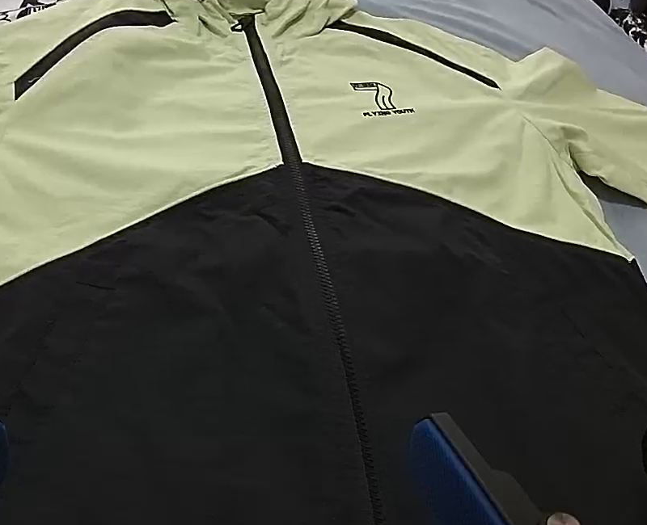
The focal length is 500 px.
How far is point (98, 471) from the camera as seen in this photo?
0.206 m

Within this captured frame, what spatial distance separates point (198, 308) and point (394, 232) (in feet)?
0.476

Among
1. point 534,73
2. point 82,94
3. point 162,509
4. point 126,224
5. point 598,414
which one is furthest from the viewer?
point 534,73

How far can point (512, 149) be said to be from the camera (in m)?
0.431

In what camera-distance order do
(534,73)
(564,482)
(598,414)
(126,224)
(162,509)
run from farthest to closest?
(534,73), (126,224), (598,414), (564,482), (162,509)

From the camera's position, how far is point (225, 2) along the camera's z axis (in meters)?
0.514

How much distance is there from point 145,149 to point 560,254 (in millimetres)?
332

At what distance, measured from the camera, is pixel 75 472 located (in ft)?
0.668

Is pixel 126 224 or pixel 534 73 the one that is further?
pixel 534 73

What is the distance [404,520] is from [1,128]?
0.407 metres

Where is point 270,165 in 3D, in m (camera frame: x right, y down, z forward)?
(-0.039, -0.074, 0.376)

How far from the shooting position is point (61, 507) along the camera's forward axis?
0.190 metres

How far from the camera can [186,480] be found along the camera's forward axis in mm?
212

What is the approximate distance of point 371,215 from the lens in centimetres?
35.3

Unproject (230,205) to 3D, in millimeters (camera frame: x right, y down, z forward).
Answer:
(-63, -40, 340)

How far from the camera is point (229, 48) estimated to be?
1.584 feet

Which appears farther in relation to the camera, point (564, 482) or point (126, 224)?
point (126, 224)

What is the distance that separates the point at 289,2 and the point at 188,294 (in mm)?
399

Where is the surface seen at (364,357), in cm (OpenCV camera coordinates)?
(2.4, 5.2, 27.4)

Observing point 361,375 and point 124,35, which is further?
point 124,35

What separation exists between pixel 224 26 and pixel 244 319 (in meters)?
0.371

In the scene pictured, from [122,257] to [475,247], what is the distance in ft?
0.795

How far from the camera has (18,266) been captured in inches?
11.09
